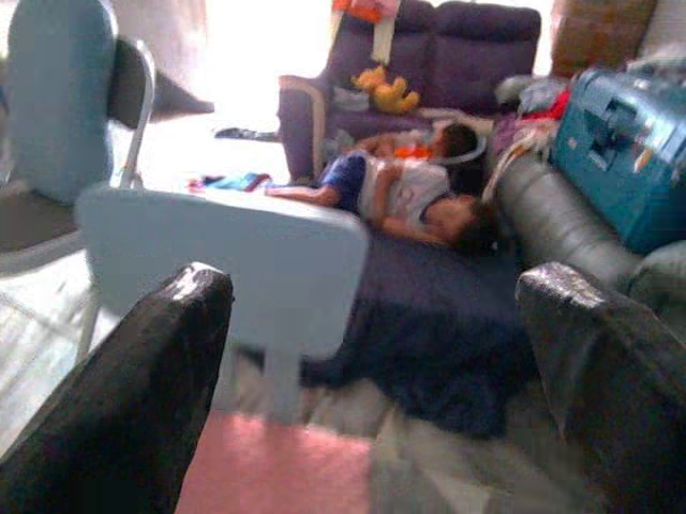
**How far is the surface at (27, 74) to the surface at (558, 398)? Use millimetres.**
1078

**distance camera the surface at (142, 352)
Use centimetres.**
6.4

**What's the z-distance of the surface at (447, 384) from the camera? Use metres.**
0.929

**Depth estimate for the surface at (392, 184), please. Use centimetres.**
117.7

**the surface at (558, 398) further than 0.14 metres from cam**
Nope

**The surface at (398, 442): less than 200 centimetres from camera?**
Yep

